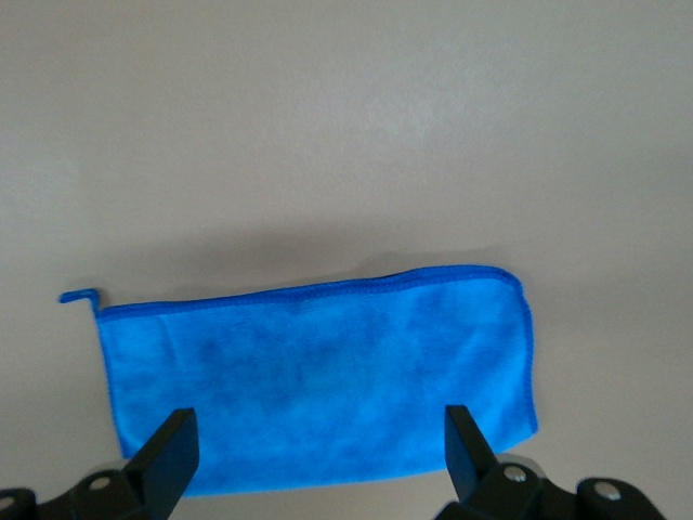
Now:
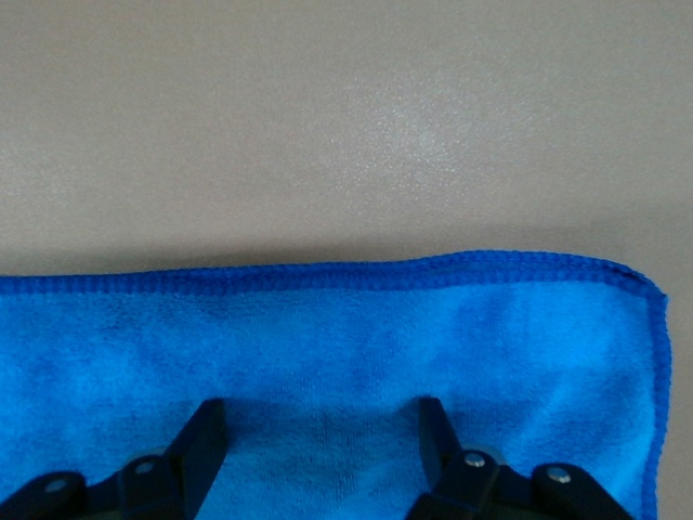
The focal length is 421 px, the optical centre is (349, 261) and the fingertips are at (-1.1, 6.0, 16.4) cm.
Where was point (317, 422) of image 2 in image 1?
[350, 362]
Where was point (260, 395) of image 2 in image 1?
[319, 351]
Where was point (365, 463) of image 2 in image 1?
[377, 381]
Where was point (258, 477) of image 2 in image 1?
[321, 393]
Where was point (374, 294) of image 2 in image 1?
[373, 295]
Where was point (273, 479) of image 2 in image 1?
[329, 394]
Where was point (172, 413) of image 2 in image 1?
[274, 364]
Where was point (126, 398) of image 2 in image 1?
[250, 358]
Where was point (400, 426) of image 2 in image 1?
[393, 360]
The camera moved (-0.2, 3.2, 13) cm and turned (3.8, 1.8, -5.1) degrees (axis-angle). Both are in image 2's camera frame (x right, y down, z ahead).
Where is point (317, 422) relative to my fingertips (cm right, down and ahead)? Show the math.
Same point in image 1: (350, 362)
Lens distortion: small, but there's too little parallax to triangulate reliably
Depth ≈ 14.8 cm
Right of the camera = (x − centre x) × depth ÷ focal length = (317 − 349) × 14.8 ÷ 421 = -1.1 cm
Down from the camera = (y − centre y) × depth ÷ focal length = (422 − 261) × 14.8 ÷ 421 = 5.7 cm
Offset = (right, down, depth) − fingertips = (-1.1, 5.7, 14.8) − (-1.1, 6.0, 16.4) = (0.0, -0.3, -1.6) cm
If I closed now, would that point be between the fingertips? yes
